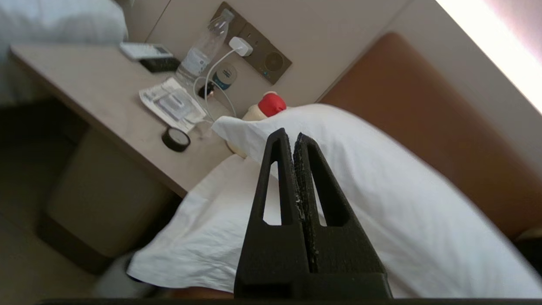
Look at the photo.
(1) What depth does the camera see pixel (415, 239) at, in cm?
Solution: 48.1
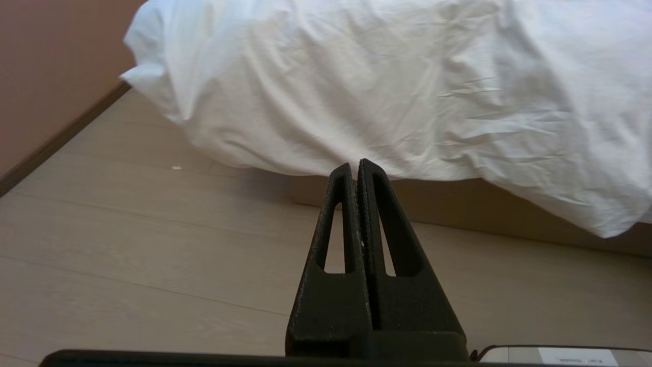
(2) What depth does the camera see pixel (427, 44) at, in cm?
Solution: 50.8
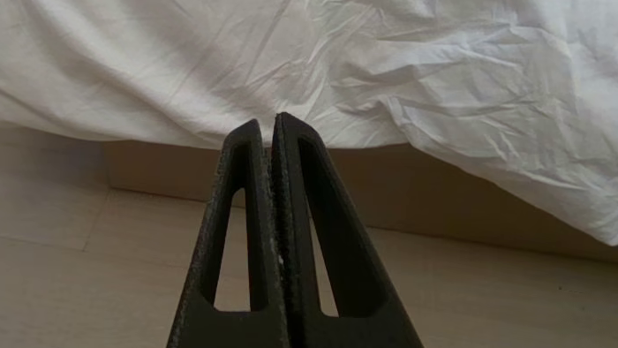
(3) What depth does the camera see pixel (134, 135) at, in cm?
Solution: 62.8
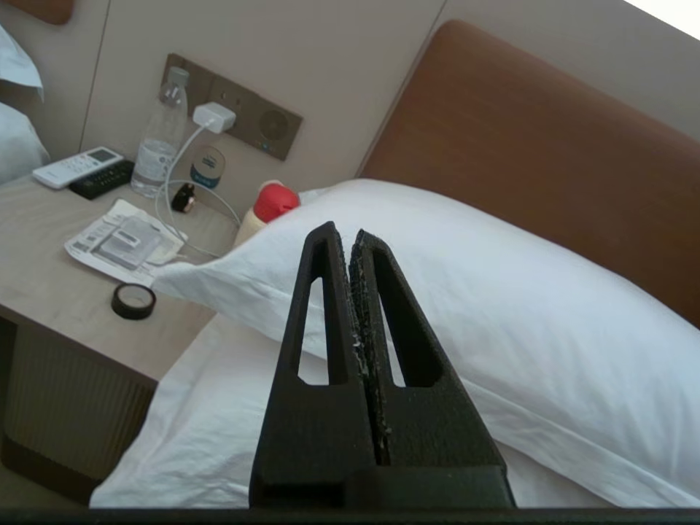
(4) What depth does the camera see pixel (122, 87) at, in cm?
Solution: 89.1
